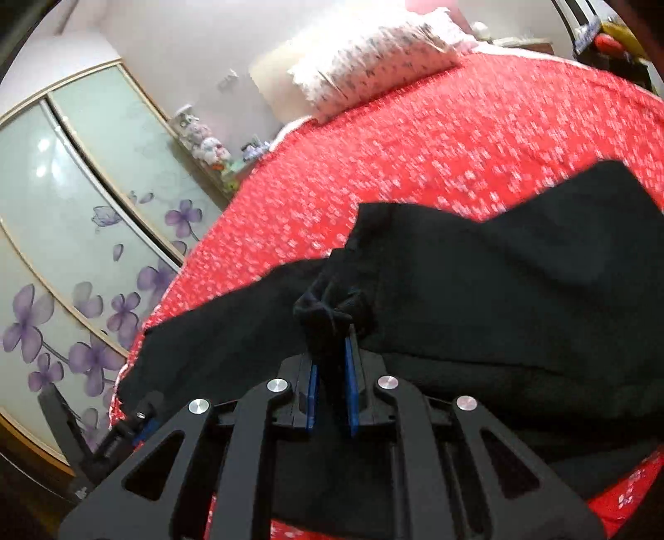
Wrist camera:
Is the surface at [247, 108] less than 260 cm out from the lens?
Yes.
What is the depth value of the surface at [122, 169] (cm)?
Around 134.0 cm.
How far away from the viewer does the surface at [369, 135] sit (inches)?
Around 23.0 in.
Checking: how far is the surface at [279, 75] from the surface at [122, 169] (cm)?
Around 134.2 cm.
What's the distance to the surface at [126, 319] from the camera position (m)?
Around 1.221 m.
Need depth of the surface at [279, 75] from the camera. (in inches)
Around 53.8 in.
